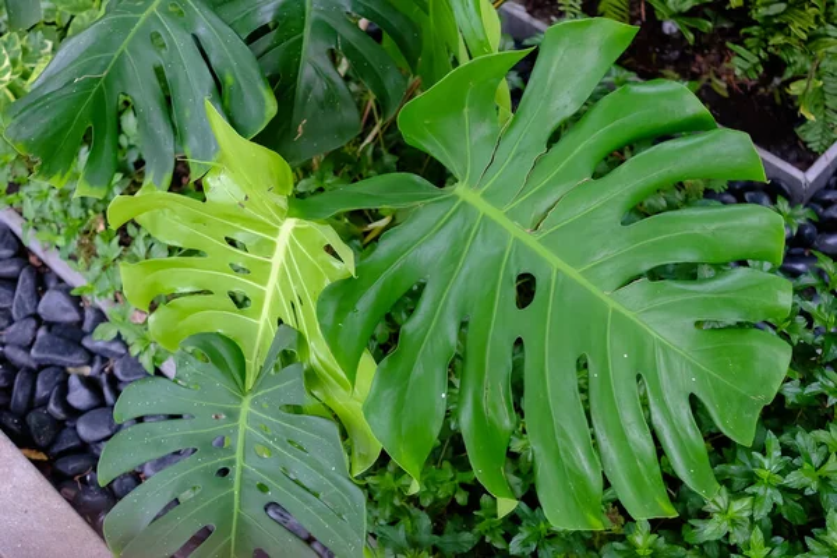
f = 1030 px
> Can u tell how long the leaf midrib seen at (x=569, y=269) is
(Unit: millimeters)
close to 390 mm
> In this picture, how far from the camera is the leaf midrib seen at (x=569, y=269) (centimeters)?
The camera is 108 cm from the leaf midrib seen at (x=569, y=269).
